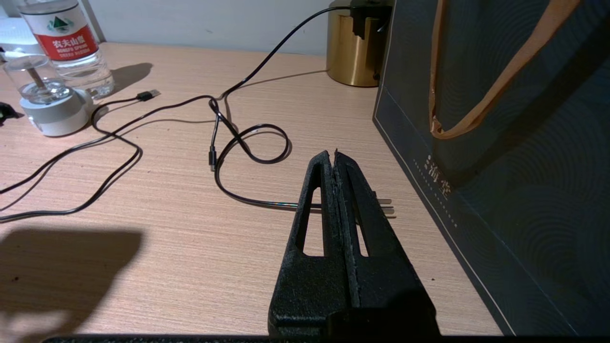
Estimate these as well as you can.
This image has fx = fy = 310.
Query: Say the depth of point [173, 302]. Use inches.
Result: 10
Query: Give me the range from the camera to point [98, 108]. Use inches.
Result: 18
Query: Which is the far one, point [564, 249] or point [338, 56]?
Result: point [338, 56]
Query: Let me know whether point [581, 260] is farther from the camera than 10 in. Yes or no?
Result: no
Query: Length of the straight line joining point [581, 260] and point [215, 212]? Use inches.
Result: 11
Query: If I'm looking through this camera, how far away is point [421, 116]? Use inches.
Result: 12
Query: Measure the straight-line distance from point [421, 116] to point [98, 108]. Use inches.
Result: 17
